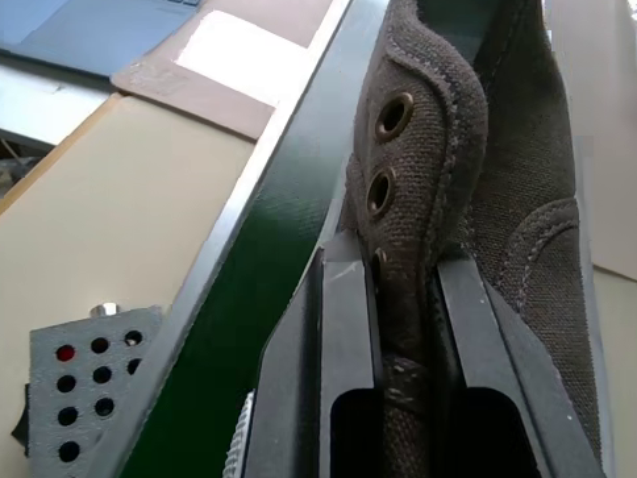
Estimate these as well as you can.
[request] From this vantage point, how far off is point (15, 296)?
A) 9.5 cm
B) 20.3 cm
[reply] B) 20.3 cm
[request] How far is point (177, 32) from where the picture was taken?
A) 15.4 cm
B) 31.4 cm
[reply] B) 31.4 cm
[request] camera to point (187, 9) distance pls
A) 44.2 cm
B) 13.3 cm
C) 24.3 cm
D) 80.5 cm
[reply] A) 44.2 cm
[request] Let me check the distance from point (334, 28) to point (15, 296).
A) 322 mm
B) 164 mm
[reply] B) 164 mm
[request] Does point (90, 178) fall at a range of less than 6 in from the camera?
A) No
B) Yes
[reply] A) No
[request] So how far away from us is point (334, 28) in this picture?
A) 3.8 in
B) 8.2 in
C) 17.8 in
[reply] B) 8.2 in
